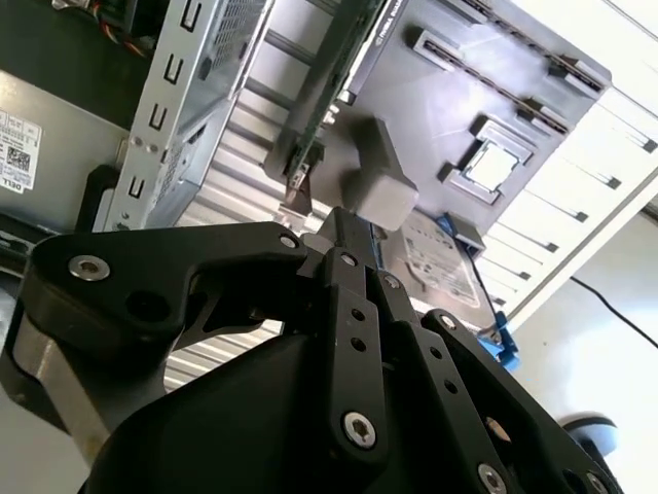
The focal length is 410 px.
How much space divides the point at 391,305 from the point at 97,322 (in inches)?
2.82

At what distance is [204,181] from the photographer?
1.218 ft

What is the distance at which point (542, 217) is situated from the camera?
0.388m

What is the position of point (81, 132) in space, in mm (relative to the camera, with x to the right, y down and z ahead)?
(-119, -55, 194)

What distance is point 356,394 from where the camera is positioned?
68mm

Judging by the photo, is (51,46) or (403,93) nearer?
(51,46)

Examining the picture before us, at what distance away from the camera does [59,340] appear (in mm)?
67

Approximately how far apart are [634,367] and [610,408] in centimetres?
27.2

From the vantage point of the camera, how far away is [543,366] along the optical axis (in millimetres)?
1440

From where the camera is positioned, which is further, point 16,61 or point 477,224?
point 477,224

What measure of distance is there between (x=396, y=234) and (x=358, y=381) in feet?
0.819

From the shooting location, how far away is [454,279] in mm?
302

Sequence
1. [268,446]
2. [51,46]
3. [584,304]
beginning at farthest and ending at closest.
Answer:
[584,304]
[51,46]
[268,446]

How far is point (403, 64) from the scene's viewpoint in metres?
0.312

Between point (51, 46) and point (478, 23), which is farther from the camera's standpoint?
point (478, 23)

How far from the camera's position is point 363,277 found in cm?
11.4

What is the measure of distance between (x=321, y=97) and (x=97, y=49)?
0.477ft

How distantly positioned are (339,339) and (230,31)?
174mm

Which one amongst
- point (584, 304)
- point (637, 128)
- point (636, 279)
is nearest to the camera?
point (637, 128)

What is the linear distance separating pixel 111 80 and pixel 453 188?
0.883ft

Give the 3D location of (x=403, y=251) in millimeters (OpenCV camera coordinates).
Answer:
(55, 4, 296)

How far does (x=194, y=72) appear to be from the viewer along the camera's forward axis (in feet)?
0.549

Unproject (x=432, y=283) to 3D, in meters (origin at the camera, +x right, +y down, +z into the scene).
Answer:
(0.072, 0.026, 0.280)
